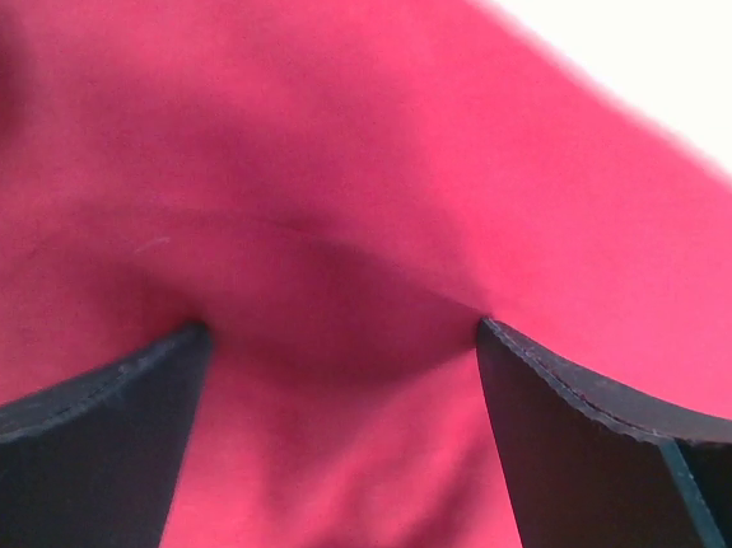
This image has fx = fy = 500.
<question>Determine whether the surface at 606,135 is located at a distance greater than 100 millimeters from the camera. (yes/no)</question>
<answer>yes</answer>
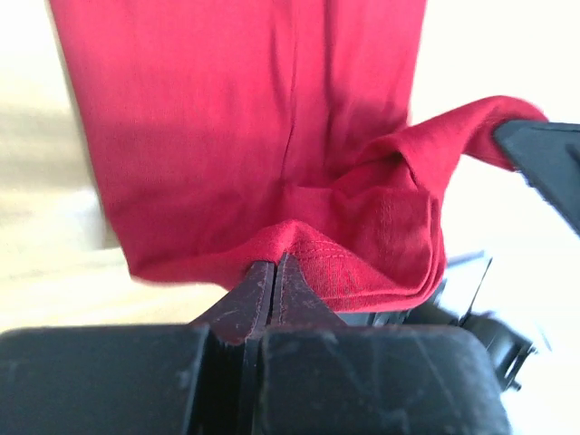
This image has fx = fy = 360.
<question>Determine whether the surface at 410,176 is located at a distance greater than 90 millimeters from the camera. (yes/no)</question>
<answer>yes</answer>
